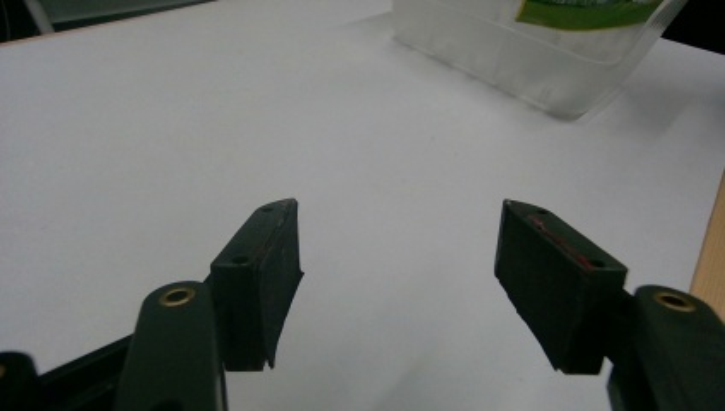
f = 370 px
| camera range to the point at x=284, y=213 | 91 millimeters |
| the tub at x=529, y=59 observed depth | 349 millimeters |
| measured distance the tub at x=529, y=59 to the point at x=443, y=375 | 300 millimeters |
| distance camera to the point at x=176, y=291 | 67 millimeters |
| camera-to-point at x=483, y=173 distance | 291 millimeters |
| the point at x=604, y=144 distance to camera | 328 millimeters |
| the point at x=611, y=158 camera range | 315 millimeters |
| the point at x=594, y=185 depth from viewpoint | 289 millimeters |
